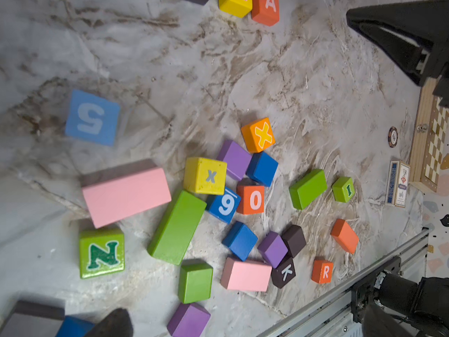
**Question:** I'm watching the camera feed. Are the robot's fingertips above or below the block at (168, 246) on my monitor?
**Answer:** In the picture, the robot's fingertips are below the block at (168, 246).

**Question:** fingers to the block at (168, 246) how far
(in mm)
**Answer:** The gap between the jaw tips and the block at (168, 246) is about 134 millimetres.

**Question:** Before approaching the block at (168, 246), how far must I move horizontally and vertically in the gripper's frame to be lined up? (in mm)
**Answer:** The sideways and vertical offset from the gripper's axis to the block at (168, 246) is 70 millimetres left and 53 millimetres down.

